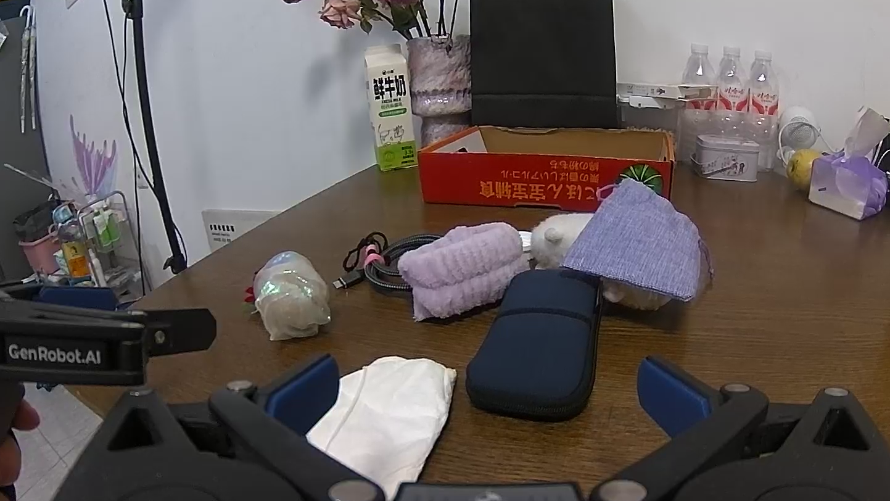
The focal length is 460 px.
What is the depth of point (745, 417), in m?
0.072
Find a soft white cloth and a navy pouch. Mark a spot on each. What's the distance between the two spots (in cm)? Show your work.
Soft white cloth: pixel (390, 413), depth ≈ 23.6 cm
Navy pouch: pixel (538, 351), depth ≈ 25.8 cm
Offset in the image plane ≈ 8.8 cm
Depth offset = 25.8 - 23.6 = 2.2 cm
Total distance = √(offset in the image plane² + depth offset²) = √(8.8² + 2.2²) = 9.1 cm
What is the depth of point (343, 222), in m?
0.567
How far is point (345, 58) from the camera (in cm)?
92.9
